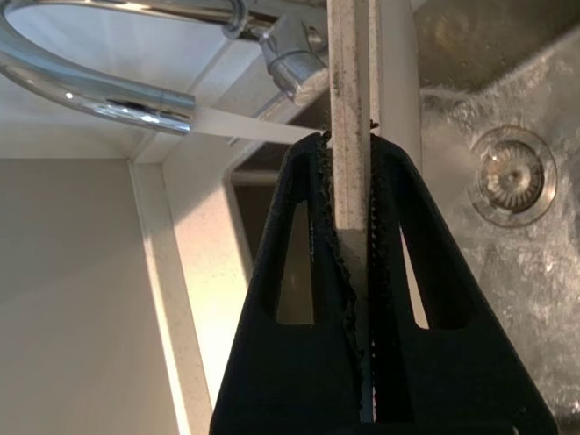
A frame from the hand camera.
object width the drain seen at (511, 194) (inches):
3
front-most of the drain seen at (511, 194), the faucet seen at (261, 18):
faucet
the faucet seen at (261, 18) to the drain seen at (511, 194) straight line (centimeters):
35
